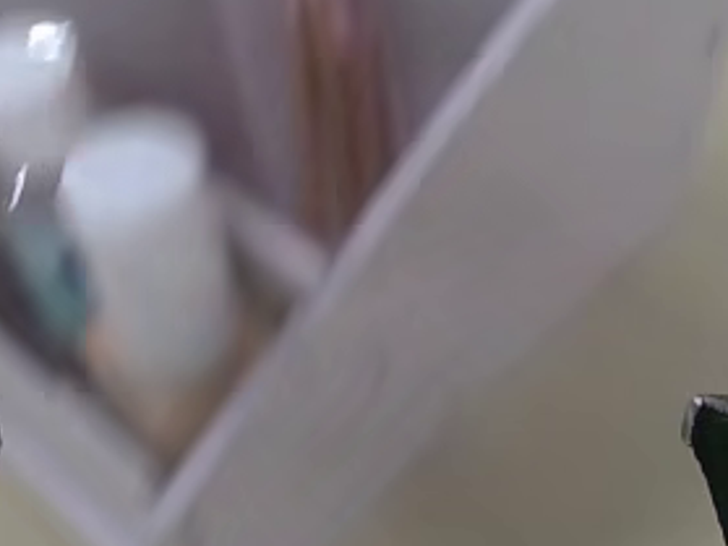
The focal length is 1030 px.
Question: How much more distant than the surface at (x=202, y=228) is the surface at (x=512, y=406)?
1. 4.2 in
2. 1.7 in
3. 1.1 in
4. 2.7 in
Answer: 1

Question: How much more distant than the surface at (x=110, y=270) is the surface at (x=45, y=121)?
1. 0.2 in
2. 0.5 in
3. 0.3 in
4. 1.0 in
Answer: 4

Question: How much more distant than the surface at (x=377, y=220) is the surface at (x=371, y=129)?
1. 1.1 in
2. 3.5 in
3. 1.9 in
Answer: 2

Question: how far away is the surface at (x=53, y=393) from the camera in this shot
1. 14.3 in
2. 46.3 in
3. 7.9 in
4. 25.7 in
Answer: 3

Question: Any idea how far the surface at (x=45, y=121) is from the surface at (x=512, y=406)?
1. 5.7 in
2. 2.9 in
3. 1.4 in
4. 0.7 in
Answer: 1

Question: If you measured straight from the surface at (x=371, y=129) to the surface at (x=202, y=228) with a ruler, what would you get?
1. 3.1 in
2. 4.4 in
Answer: 2

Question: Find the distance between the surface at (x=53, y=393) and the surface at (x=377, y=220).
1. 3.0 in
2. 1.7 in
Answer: 1

